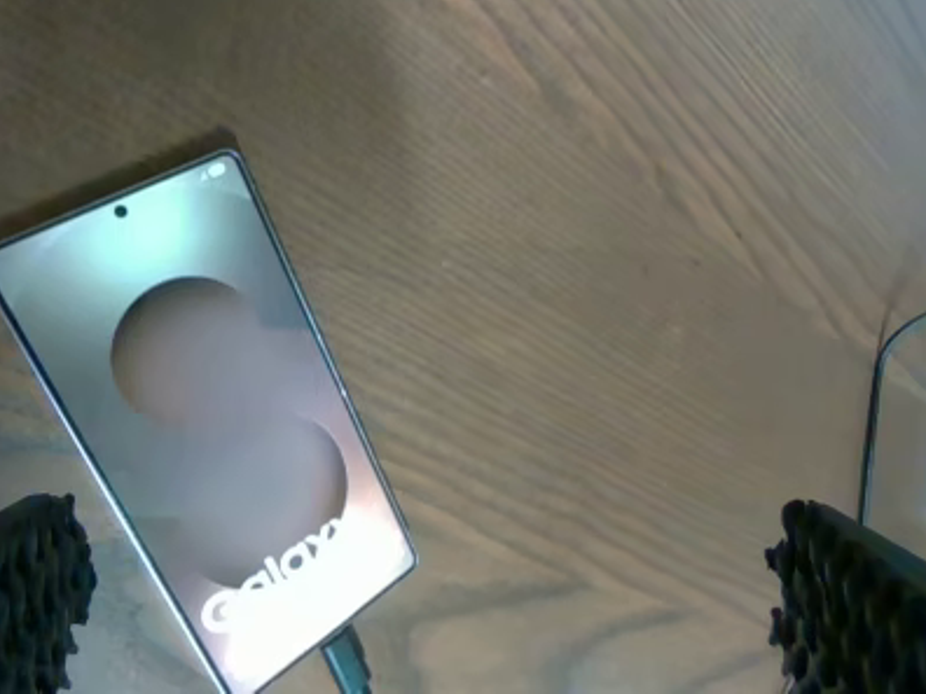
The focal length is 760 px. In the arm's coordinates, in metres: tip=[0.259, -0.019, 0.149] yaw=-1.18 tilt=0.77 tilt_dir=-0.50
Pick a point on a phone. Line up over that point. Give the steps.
Phone: pixel (148, 293)
Spot straight below the gripper: (120, 388)
Gap right in the image ≈ 0.007 m
Gap up in the image ≈ 0.027 m
Image right, in the arm's axes = (cos(yaw), sin(yaw)) = (cos(-1.18), sin(-1.18)) = (0.381, -0.925)
Image up, in the arm's axes = (-sin(yaw), cos(yaw)) = (0.925, 0.381)
Move = gap right · image right + gap up · image up = 0.007 · (0.381, -0.925) + 0.027 · (0.925, 0.381) = (0.028, 0.004) m
Goal = tip + move = (0.259, -0.019) + (0.028, 0.004) = (0.287, -0.015) m
Distance to move = √(0.028² + 0.004²) = 0.028 m
Lined up before moving (within 0.02 m)? 0.028 ≥ 0.02, so no
